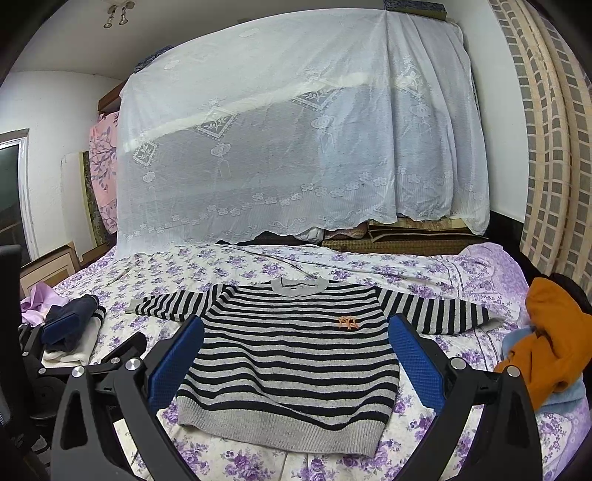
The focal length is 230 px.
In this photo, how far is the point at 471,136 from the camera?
64.4cm

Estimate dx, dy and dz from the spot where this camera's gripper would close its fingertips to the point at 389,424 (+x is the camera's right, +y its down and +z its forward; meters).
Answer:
(0.127, 0.206, 0.106)

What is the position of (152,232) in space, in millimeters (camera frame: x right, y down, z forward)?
(-781, -108, 1046)

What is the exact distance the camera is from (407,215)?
782 mm

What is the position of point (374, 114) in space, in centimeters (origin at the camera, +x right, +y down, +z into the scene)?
(28.1, -51.1, 70.2)

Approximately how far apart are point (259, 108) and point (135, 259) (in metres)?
0.934

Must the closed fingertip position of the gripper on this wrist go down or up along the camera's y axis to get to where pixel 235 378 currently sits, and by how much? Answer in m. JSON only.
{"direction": "down", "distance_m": 0.170}

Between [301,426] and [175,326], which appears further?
[175,326]

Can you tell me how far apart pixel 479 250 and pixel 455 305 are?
0.312 metres

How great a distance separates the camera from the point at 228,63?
0.767m

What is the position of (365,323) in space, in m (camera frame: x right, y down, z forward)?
(0.142, 0.153, 0.456)

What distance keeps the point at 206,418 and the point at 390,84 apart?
43.30 inches

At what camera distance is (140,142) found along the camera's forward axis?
2.962 feet

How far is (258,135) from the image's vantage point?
33.63 inches

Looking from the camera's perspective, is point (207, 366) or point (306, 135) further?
point (306, 135)

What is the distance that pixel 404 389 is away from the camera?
0.290m

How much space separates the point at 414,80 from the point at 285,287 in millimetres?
921

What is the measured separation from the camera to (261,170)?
90.4cm

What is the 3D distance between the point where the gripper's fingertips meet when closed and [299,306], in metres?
0.429

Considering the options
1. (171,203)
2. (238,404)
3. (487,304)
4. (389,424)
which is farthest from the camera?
(171,203)

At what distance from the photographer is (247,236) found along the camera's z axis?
102.5cm

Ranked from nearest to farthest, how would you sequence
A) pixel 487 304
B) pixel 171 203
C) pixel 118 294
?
pixel 487 304, pixel 118 294, pixel 171 203

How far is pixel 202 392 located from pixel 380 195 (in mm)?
792

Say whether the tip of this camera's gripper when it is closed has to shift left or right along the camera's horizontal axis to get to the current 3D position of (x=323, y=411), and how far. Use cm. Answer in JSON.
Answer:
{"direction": "right", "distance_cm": 3.5}

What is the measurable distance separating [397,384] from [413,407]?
5.0cm

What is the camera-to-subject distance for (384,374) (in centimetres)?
31.0
